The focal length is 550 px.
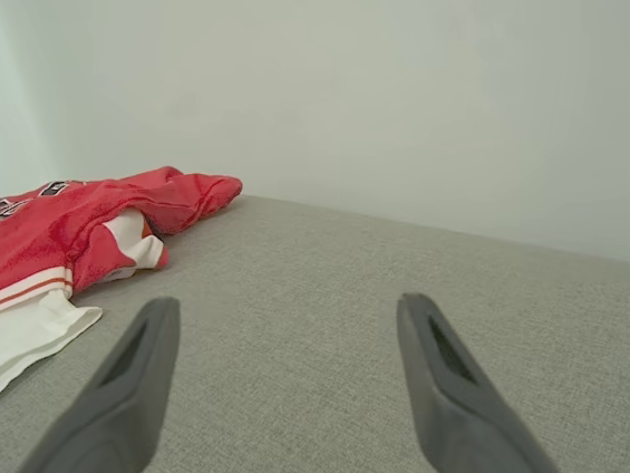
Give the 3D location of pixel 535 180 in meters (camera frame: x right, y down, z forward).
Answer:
(0.214, -0.054, 0.543)

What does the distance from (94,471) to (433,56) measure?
21.85 inches

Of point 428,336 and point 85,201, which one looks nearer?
point 428,336

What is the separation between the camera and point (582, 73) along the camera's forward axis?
0.49m

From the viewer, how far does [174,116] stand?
82.8 cm

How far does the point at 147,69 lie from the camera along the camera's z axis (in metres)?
0.82

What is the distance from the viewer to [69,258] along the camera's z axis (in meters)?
0.39

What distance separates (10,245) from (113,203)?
0.276 ft

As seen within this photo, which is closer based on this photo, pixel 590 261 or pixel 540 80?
pixel 590 261

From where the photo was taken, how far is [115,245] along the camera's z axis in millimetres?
386

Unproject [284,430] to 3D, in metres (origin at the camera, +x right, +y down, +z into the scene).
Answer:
(-0.014, 0.087, 0.237)

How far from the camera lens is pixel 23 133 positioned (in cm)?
110.8

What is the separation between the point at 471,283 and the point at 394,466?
0.15 m

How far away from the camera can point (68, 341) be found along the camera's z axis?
0.34 meters

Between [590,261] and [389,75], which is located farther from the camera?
[389,75]

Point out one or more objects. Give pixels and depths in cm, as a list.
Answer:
- garment [6, 279]: 37.5 cm

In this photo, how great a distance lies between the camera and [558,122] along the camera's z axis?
51.3 centimetres

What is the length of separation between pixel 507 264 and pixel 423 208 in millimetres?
279
